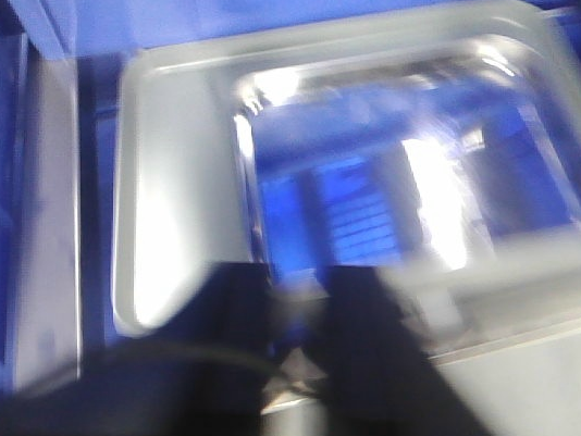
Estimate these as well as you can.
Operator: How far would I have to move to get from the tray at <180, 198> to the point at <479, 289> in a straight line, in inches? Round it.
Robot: I get 8 in.
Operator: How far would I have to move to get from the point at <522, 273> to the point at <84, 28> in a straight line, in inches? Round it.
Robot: I get 13 in.
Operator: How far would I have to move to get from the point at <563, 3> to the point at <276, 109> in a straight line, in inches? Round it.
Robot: I get 9 in.
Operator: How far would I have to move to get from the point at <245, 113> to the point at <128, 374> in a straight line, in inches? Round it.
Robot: I get 13 in.
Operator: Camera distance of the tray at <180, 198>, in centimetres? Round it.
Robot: 35 cm, roughly.
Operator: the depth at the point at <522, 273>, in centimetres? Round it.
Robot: 33 cm from the camera.
